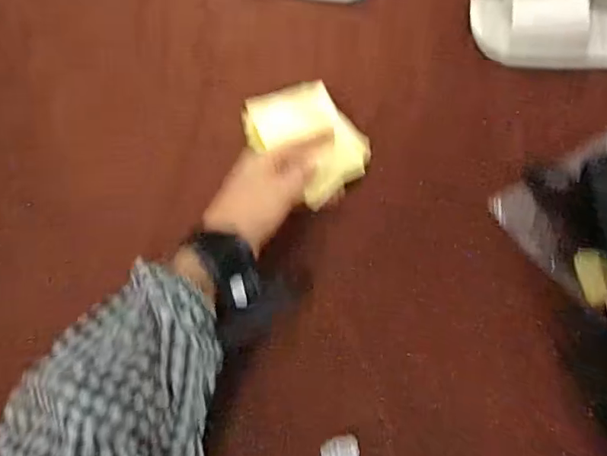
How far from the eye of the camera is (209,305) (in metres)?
0.380

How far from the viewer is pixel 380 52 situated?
1.891 feet

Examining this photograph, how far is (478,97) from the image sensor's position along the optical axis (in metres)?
0.543

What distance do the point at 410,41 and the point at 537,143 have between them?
177mm

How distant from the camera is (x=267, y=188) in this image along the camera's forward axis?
414 mm

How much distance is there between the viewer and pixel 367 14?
0.604 m

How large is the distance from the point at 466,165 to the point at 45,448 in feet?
1.332

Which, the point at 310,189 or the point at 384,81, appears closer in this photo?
the point at 310,189

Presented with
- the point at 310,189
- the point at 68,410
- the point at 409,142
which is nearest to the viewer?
the point at 68,410

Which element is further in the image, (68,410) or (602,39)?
(602,39)

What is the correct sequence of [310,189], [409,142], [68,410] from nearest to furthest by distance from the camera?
1. [68,410]
2. [310,189]
3. [409,142]

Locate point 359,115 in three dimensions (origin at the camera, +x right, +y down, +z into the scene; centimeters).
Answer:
(5.6, -11.3, 53.9)

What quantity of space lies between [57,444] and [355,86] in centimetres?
41.2

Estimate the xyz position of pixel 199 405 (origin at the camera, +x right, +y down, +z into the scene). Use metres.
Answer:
(-0.069, 0.117, 0.359)

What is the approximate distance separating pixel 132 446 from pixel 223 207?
170 mm

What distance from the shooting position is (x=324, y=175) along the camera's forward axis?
464mm

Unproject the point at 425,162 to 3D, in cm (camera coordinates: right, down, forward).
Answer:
(11.8, -6.3, 51.6)

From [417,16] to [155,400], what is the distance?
0.478 metres

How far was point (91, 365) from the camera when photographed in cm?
34.9

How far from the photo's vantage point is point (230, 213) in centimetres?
39.9

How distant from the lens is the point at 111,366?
1.131 ft

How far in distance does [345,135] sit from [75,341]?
27.3cm

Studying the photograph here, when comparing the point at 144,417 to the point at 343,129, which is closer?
the point at 144,417
